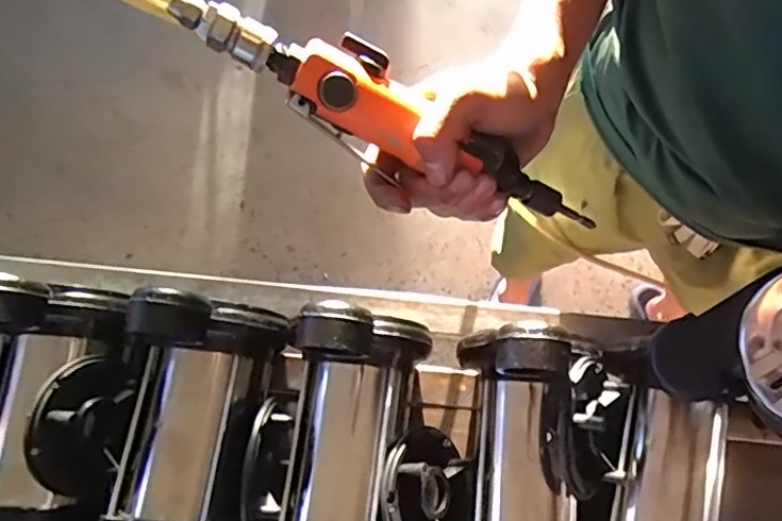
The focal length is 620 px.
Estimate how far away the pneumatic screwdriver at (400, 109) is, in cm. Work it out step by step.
Edge pixels: (209, 3), (593, 227)
True size across the view: about 25.7 cm
Size in the image = sqrt((593 - 209)^2 + (227 - 3)^2) = 445 px
Depth = focal length * true size / size in the image = 620 * 25.7 / 445 = 35.8 cm
